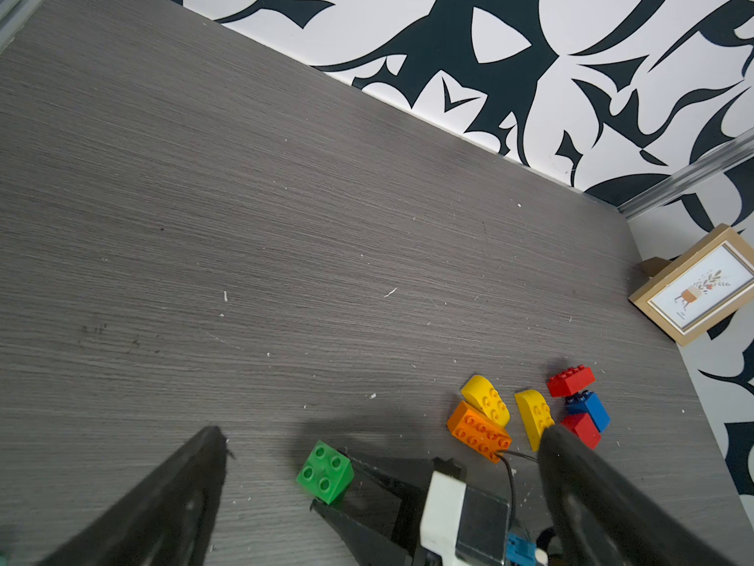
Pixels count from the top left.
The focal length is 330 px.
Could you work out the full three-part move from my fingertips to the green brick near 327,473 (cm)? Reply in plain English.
About 3.9 cm to the left, 16.7 cm down and 9.7 cm forward.
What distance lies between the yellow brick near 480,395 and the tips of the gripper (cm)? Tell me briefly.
About 32.7 cm.
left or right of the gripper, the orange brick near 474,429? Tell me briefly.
right
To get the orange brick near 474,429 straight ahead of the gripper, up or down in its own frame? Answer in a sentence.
For pointing at the orange brick near 474,429, the required vertical shift in the gripper's frame is down.
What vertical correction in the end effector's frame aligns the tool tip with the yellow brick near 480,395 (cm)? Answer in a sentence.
For the arm to point straight at the yellow brick near 480,395, its up/down shift in the gripper frame is 21.6 cm down.
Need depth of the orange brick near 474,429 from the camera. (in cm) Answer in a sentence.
It's roughly 35.2 cm from the lens.
